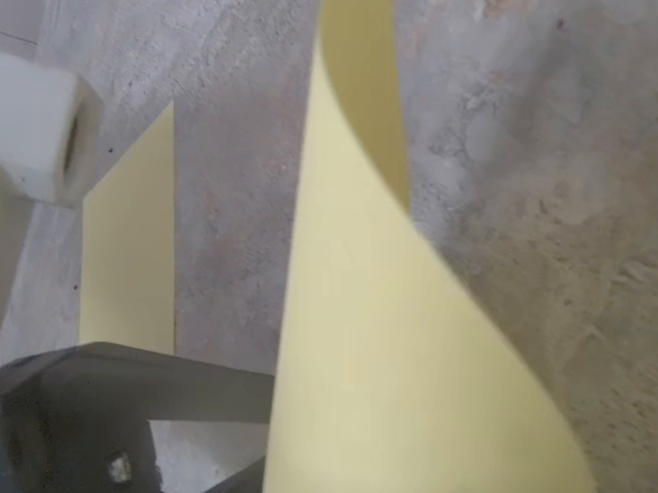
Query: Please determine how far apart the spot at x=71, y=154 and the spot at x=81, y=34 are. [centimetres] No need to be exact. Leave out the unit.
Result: 38
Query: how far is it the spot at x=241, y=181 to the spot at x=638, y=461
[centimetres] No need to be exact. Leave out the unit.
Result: 18
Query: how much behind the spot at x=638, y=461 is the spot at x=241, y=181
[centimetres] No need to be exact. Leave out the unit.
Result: 14
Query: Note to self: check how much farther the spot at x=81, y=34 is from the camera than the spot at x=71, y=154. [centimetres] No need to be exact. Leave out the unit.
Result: 33
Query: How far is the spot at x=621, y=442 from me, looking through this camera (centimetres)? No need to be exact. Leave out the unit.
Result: 12
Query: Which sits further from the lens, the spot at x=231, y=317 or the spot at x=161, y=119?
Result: spot at x=161, y=119
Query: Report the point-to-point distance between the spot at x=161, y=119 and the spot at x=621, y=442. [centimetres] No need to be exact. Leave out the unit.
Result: 28
